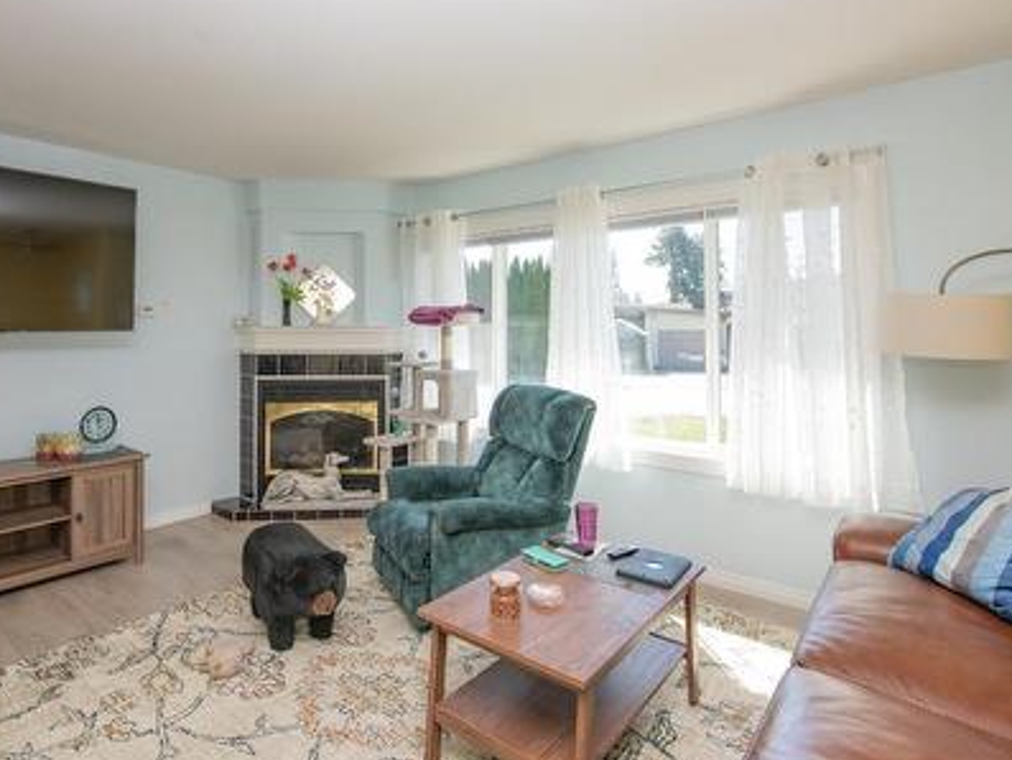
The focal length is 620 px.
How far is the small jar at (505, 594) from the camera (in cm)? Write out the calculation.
Edge pixels: (505, 569), (505, 619)
Physical span ≈ 14.8 cm
Span in pixels = 619 - 569 = 50 px
Depth = focal length * physical span / span in pixels = 620 * 14.8 / 50 = 183.5 cm
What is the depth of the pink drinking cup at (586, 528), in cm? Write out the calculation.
Edge pixels: (587, 501), (587, 549)
Physical span ≈ 17.9 cm
Span in pixels = 549 - 501 = 48 px
Depth = focal length * physical span / span in pixels = 620 * 17.9 / 48 = 231.2 cm
